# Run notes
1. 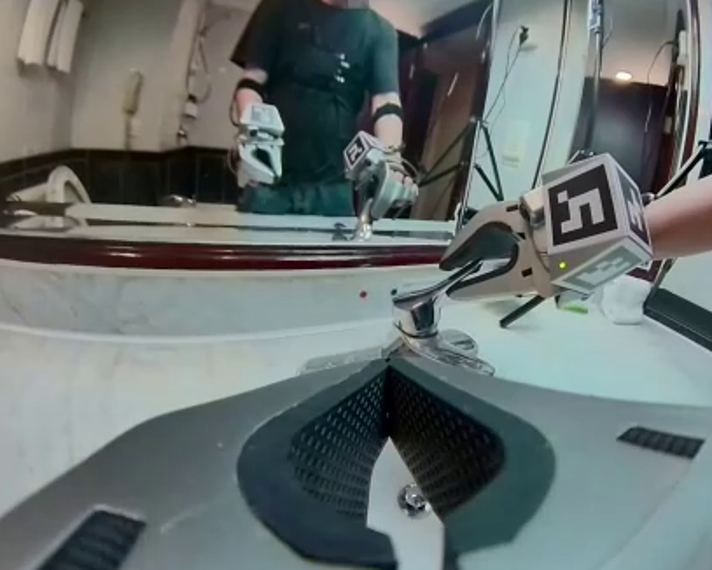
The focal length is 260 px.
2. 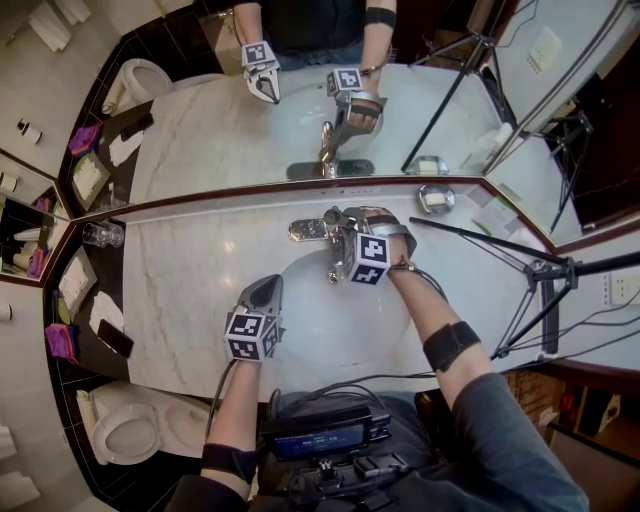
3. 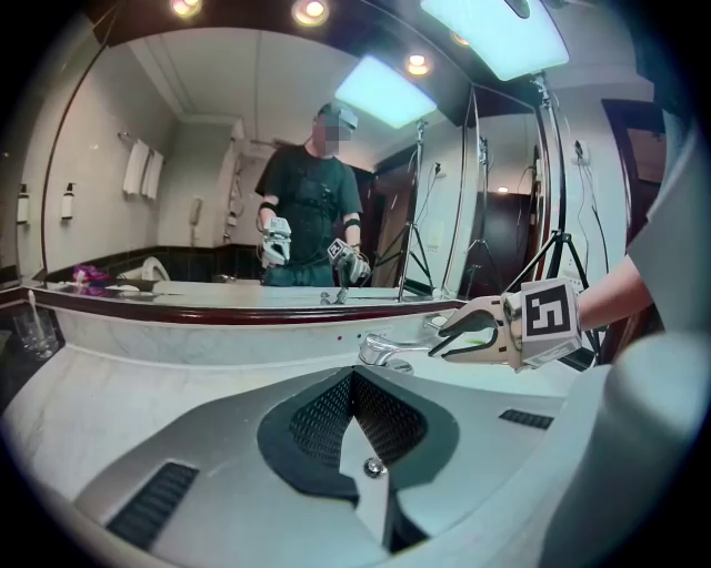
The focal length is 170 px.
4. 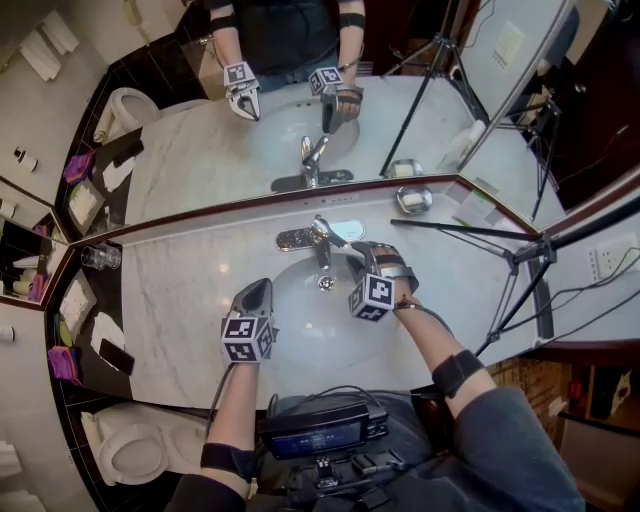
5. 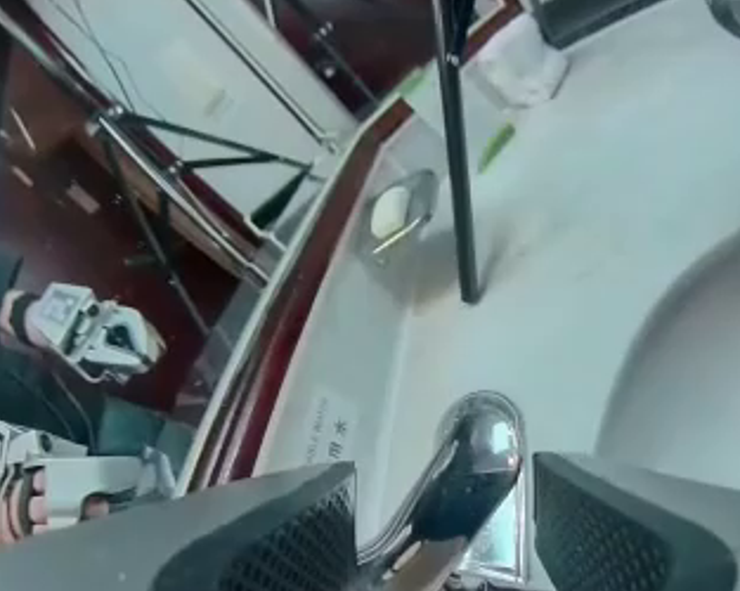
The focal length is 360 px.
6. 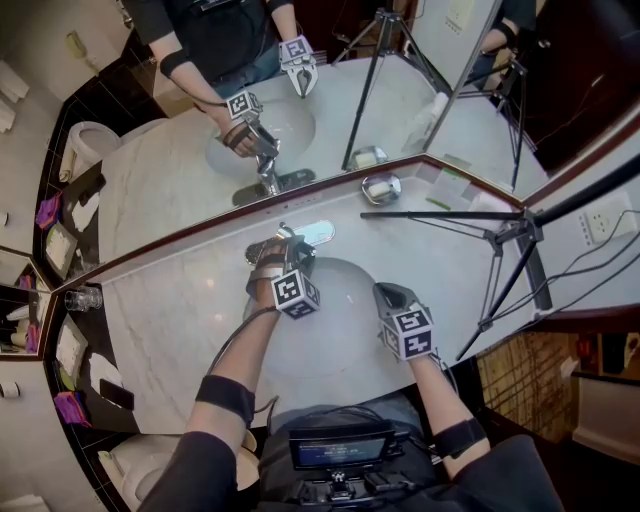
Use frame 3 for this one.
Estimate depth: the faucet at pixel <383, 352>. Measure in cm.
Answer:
28.0 centimetres
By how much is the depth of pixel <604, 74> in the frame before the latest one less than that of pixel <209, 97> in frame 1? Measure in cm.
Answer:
117.7 centimetres
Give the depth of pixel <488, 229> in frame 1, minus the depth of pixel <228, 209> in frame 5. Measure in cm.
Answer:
-73.1 centimetres
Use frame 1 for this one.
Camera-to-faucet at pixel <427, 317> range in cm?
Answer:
29.8 centimetres
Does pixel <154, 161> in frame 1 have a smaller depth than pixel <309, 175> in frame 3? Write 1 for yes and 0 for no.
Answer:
0
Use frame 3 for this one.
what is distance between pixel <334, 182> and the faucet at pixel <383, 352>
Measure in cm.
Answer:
86.2 centimetres
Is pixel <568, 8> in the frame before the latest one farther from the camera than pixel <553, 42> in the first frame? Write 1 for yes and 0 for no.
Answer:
0
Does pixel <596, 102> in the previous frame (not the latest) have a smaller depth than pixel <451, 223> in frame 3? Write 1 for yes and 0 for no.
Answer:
1
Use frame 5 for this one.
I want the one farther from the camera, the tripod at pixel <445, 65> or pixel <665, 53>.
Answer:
Pixel <665, 53>
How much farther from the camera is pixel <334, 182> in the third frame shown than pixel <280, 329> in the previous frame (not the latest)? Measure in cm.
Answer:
57.0 centimetres
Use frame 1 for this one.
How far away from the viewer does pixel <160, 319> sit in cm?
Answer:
30.2 centimetres
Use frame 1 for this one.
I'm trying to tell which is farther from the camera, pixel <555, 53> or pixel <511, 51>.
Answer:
Pixel <511, 51>
